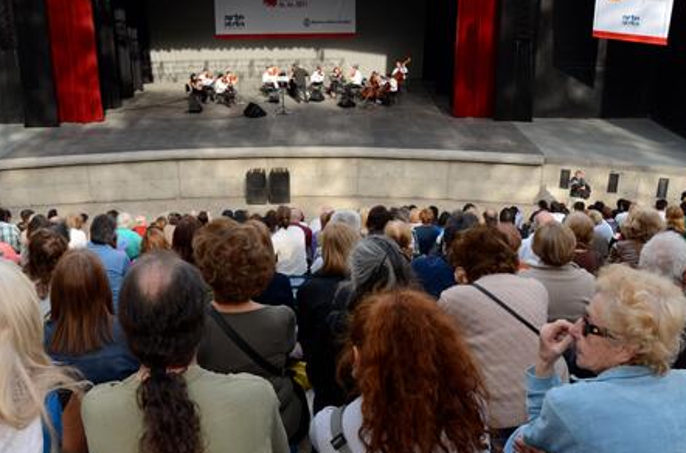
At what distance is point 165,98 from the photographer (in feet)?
54.0

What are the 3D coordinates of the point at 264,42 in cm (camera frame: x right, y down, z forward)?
(-196, -458, 1789)

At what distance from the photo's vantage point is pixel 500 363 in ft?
8.87

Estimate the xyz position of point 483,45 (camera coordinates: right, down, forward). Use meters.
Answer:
(2.72, -3.50, 13.98)

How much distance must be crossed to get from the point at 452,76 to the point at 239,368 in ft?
47.2

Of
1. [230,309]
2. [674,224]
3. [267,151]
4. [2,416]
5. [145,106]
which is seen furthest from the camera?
[145,106]

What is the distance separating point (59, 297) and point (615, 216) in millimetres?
7532

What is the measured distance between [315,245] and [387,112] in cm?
855

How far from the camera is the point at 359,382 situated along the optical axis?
1.76m

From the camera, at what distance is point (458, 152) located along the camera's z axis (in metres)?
12.1

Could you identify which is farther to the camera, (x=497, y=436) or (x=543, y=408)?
(x=497, y=436)

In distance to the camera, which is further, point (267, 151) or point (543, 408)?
point (267, 151)

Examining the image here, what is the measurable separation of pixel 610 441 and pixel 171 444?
1012 mm

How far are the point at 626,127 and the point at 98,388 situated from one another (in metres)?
14.0

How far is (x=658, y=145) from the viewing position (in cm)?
1290

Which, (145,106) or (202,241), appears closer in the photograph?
(202,241)

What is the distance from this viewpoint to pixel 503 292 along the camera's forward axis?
107 inches

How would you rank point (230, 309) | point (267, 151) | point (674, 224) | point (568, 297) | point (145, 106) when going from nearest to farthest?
point (230, 309), point (568, 297), point (674, 224), point (267, 151), point (145, 106)

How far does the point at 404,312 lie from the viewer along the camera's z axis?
1734 mm

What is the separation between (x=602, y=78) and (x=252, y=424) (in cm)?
1430

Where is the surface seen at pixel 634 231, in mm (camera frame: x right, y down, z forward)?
(2030, 38, 5056)

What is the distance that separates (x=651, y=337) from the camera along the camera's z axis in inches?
68.5

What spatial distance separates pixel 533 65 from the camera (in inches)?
542
